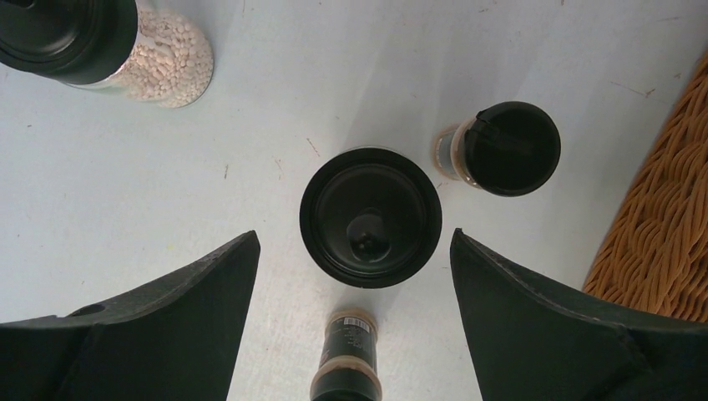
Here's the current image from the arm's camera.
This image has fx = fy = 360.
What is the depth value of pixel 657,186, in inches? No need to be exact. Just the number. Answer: 9
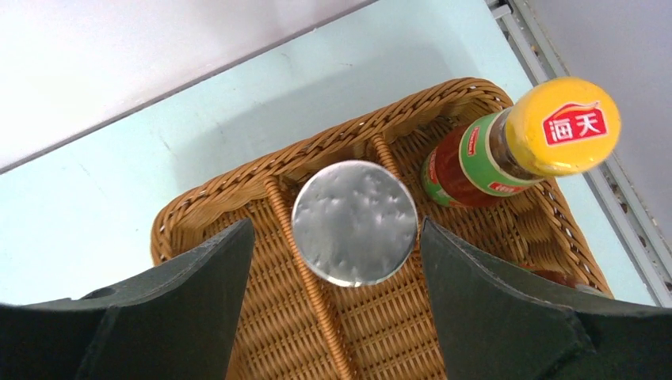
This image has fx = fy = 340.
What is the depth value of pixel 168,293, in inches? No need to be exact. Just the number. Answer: 3
